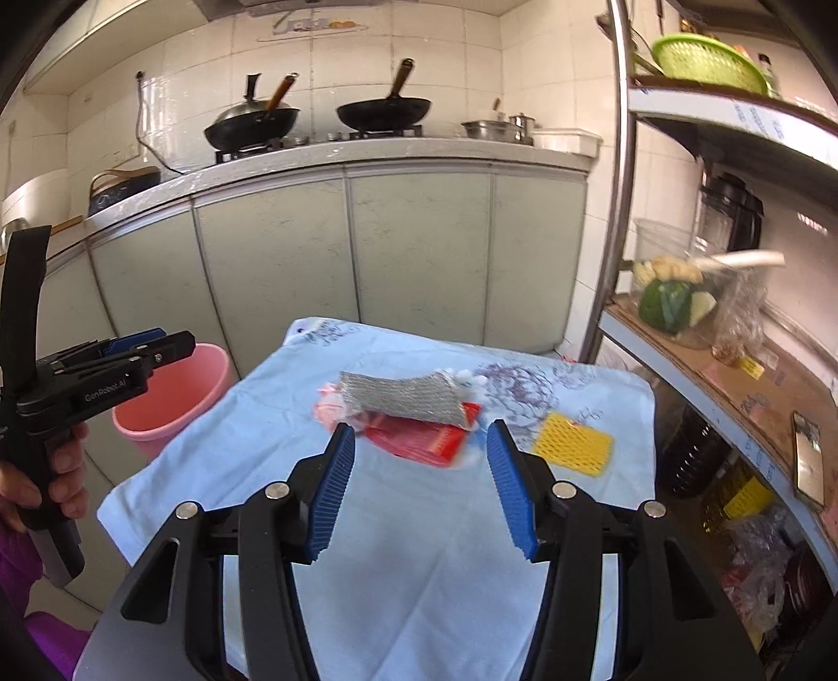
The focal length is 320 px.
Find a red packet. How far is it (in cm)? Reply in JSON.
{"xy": [417, 440], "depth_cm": 30.6}
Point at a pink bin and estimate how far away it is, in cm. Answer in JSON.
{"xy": [184, 388], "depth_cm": 47.1}
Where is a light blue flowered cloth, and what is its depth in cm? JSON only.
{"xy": [420, 590], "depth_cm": 19.0}
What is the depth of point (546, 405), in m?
0.354
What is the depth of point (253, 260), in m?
0.710
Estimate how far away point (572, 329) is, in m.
1.147
